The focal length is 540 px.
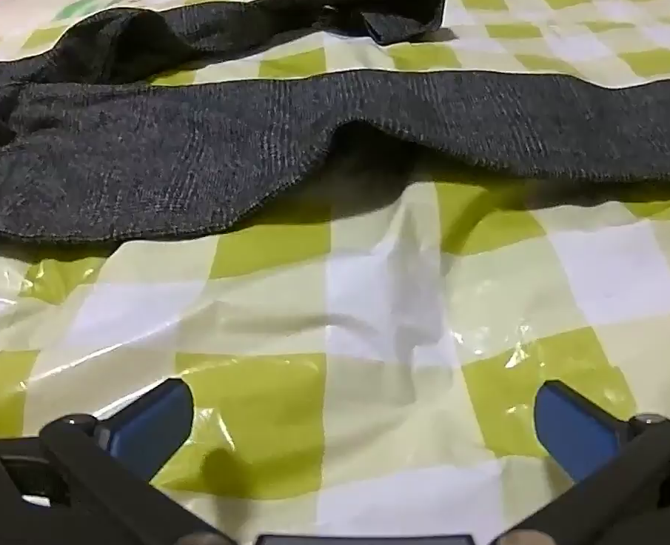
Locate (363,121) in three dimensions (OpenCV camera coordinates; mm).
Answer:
(13, -71, 253)

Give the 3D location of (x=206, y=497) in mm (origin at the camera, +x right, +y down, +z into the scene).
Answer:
(-42, 72, 164)

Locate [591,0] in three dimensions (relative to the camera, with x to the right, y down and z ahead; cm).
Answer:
(30.9, -33.0, 56.1)

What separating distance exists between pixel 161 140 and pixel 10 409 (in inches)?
8.54

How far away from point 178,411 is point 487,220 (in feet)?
0.62

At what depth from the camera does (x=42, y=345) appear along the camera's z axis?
200 mm

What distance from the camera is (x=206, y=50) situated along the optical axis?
0.45 metres

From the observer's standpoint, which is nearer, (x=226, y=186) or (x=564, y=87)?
(x=226, y=186)

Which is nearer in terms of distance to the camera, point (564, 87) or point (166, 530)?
point (166, 530)

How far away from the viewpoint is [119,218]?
27.9 centimetres

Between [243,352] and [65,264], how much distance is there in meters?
0.13

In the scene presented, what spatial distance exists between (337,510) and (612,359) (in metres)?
0.11

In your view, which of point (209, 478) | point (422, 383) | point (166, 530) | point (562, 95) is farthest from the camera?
point (562, 95)

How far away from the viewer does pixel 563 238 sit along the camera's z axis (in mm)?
241

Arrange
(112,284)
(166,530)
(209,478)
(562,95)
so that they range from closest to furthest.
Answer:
1. (166,530)
2. (209,478)
3. (112,284)
4. (562,95)

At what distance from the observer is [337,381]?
0.20 metres

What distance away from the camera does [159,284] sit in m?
0.24

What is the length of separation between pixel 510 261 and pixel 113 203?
21.0 centimetres

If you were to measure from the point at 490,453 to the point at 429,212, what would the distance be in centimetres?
12.3

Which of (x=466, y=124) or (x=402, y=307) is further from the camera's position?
(x=466, y=124)

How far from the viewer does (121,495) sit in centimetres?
6.7

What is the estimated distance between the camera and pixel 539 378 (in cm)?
19.0

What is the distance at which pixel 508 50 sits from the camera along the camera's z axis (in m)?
0.46
